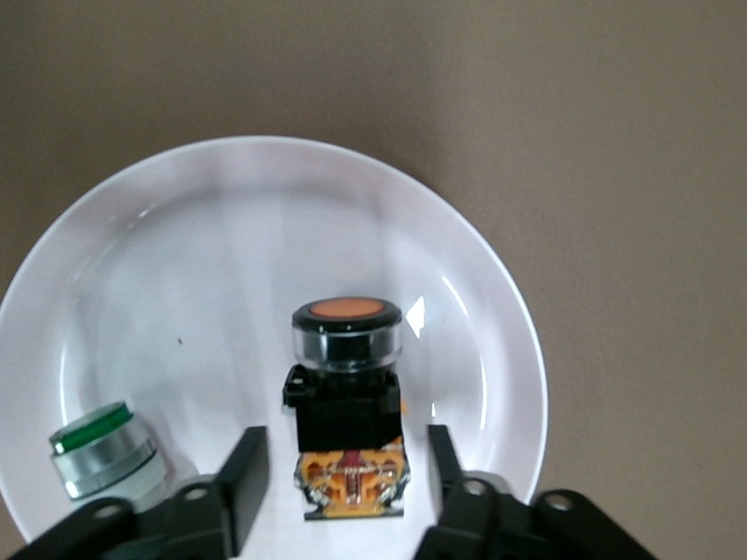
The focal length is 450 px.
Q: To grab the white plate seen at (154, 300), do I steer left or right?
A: For the white plate seen at (154, 300), it's left.
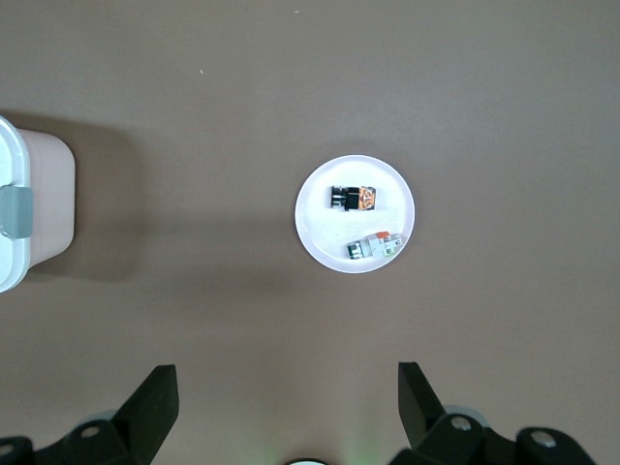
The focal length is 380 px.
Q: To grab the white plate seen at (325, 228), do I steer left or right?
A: For the white plate seen at (325, 228), it's right.
